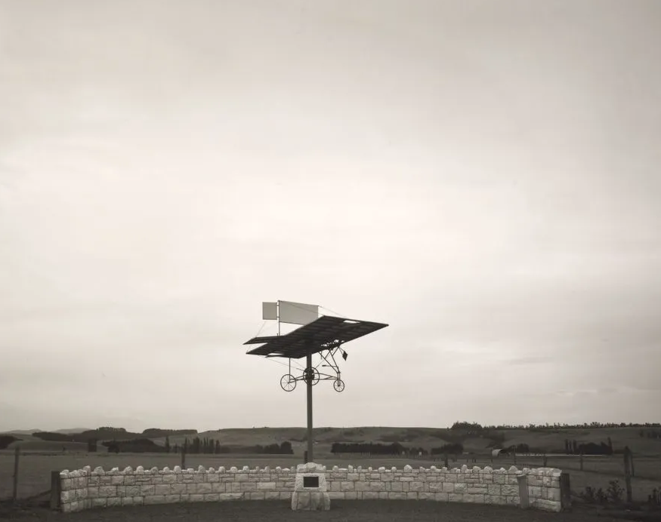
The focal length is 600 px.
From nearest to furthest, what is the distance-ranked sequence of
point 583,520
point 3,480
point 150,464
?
point 583,520, point 3,480, point 150,464

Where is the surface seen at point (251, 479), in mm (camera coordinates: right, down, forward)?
(-2492, 6889, 18927)

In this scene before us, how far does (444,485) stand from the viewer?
60.6ft

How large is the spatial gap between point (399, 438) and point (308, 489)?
6620 centimetres

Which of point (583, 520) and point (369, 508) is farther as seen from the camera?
point (369, 508)

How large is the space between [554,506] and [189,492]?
1037 cm

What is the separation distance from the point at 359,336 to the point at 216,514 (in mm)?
5996

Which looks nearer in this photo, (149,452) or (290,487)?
(290,487)

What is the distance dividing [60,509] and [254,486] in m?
5.82

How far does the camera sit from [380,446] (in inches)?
2825

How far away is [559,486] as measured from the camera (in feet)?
51.1

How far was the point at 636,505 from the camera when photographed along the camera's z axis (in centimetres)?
1649

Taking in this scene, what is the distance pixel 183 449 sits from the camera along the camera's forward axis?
20.6 metres

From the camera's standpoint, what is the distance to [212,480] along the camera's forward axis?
18499mm

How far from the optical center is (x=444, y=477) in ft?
60.8

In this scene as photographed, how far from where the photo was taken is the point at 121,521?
1398 cm

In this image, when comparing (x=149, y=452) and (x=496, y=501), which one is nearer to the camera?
(x=496, y=501)

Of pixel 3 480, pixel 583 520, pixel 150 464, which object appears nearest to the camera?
pixel 583 520

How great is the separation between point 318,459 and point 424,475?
37022 millimetres

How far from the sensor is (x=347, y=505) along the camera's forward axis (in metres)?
17.6

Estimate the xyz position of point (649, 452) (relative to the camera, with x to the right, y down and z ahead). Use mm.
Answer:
(26023, 15755, 49402)

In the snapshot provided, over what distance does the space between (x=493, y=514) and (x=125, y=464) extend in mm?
32838

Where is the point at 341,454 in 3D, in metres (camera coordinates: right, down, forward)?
(1.09, 20.15, 62.50)
